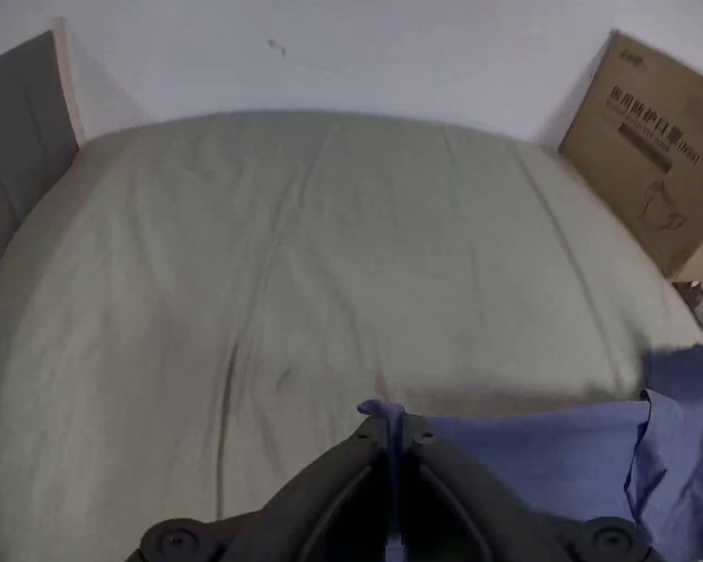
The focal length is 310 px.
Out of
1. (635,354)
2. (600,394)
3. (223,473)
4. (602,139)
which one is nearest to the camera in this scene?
(223,473)

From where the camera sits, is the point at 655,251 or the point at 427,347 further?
the point at 655,251

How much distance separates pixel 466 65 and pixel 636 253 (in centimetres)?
64.9

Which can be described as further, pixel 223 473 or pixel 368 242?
pixel 368 242

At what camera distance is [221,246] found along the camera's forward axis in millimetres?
389

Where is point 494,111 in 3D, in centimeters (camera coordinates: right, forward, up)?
(40.4, 75.6, 50.9)

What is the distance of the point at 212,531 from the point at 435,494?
5.7cm

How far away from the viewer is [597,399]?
28.6 cm

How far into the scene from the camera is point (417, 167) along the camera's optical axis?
56.9cm

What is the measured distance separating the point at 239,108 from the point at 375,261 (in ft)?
2.005

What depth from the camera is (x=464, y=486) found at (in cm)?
6.1

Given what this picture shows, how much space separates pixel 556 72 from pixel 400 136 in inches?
22.02

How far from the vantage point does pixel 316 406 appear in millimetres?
272

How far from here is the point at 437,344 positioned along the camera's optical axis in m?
0.326

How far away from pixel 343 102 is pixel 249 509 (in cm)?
83.5

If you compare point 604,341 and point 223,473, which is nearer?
point 223,473

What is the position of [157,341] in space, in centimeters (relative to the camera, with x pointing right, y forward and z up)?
(-21.4, 29.4, -6.3)

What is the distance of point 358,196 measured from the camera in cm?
48.2

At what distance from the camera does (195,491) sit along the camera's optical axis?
0.682ft

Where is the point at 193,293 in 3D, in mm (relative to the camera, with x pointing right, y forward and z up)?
(-187, 337, -14)

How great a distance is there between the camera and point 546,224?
1.673ft

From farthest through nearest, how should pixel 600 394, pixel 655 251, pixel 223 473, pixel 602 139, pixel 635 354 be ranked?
pixel 602 139
pixel 655 251
pixel 635 354
pixel 600 394
pixel 223 473

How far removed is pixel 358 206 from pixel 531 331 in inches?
12.15
